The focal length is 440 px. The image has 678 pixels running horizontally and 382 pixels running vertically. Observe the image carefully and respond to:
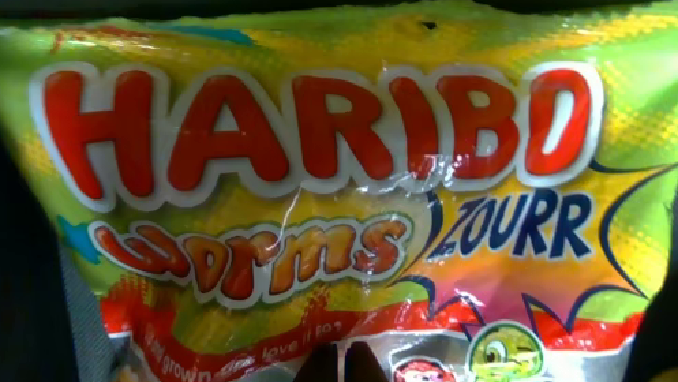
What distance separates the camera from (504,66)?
7.8 cm

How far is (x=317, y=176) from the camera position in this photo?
3.26 inches

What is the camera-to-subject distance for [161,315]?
0.303ft

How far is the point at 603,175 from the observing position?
0.087 meters

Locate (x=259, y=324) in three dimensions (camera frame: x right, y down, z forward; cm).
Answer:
(-1.7, 2.8, 9.1)

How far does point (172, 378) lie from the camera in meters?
0.094

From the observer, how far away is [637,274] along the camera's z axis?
0.094m

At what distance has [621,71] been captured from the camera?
0.263 ft

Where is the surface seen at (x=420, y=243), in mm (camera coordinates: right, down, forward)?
(16, 11, 89)

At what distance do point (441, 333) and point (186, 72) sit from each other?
0.074 meters

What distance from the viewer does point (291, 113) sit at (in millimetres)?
79

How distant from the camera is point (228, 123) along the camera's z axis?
8.0 cm

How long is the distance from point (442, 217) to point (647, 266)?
4.8 centimetres

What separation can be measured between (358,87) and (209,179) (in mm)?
32

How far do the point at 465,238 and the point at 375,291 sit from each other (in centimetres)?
2.1

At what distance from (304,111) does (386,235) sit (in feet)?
0.094

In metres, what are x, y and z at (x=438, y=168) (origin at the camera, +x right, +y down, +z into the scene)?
(0.019, -0.004, 0.083)
